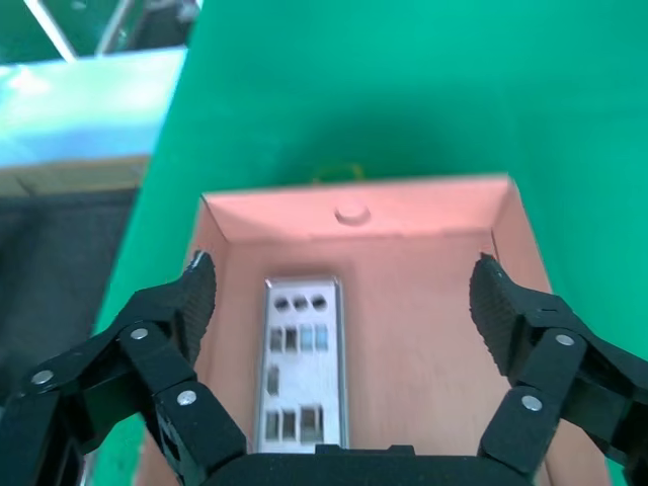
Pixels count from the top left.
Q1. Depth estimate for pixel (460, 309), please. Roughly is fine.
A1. The depth is 27 cm.

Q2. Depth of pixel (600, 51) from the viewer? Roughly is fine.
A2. Approximately 36 cm.

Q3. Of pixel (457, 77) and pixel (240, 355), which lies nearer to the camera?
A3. I'd say pixel (240, 355).

